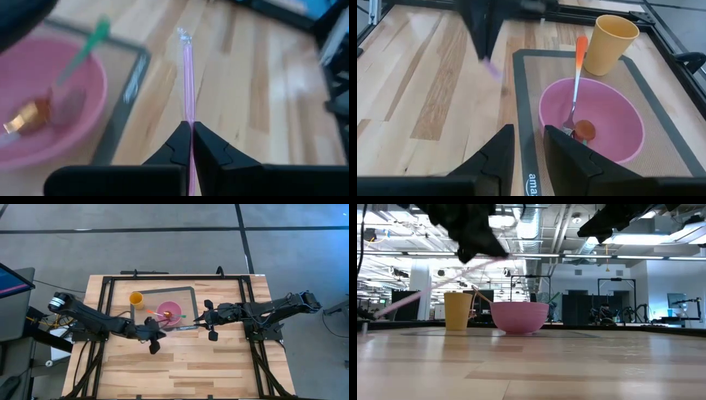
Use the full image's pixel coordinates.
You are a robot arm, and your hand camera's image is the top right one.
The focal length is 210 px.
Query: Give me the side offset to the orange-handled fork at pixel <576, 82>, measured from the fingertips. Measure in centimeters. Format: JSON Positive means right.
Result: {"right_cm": 9.6}
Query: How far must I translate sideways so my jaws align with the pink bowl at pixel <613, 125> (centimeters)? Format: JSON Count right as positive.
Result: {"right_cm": 15.6}
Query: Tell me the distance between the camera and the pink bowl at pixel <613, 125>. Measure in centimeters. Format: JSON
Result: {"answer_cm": 33.9}
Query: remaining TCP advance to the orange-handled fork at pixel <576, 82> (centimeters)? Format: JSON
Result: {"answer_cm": 22.9}
